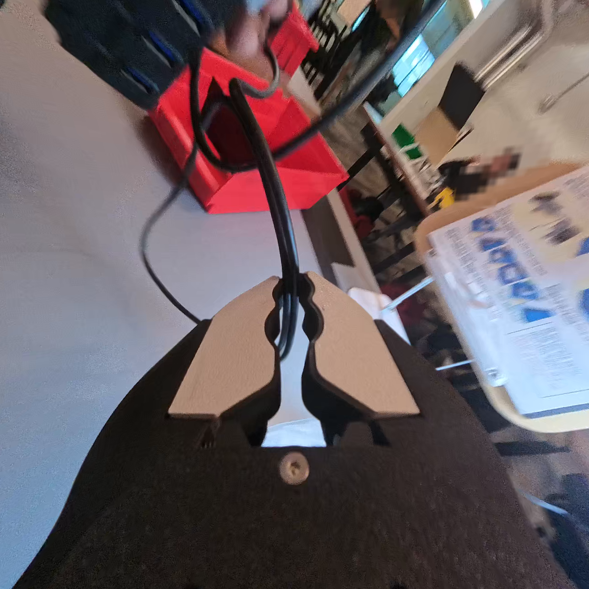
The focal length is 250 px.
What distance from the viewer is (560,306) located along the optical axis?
31.9 cm

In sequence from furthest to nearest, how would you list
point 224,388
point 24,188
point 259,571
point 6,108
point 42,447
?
point 6,108 > point 24,188 > point 42,447 > point 224,388 > point 259,571

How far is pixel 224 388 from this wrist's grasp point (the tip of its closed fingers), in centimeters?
8.5

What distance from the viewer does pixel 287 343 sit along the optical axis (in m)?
0.142

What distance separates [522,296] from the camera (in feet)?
1.115

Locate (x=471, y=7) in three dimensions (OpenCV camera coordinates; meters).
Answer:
(2.669, -4.319, 3.723)

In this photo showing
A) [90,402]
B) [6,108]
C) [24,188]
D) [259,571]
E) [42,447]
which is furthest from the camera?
[6,108]

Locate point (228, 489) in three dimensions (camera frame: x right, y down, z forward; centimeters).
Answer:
(-1.2, 3.7, 4.6)

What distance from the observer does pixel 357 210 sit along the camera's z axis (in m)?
2.132

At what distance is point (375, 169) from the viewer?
432.3cm

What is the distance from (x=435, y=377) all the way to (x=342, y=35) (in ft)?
12.656

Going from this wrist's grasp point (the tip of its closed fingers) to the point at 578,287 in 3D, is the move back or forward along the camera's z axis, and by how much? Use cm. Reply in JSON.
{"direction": "forward", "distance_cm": 17.3}

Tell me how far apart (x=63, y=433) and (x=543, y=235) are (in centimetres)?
56.8

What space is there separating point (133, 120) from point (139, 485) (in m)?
0.453

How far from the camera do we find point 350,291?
499 mm

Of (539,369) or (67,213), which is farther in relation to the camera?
(539,369)

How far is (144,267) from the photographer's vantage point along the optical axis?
26.0cm

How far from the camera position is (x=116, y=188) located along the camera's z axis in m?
0.281

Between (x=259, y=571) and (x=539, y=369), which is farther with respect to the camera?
(x=539, y=369)

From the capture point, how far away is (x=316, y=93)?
3.056 metres

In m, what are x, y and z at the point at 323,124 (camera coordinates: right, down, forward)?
(0.015, -0.088, 0.129)

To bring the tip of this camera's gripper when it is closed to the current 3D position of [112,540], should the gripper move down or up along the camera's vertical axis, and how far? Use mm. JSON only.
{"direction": "down", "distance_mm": 49}

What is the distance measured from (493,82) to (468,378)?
4.957 metres

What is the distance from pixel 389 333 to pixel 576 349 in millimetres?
382

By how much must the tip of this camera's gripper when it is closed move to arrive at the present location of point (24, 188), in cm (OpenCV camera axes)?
(-24.4, -8.8, 8.0)

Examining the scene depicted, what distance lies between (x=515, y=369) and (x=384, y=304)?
0.267 meters

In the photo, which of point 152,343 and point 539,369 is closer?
point 152,343
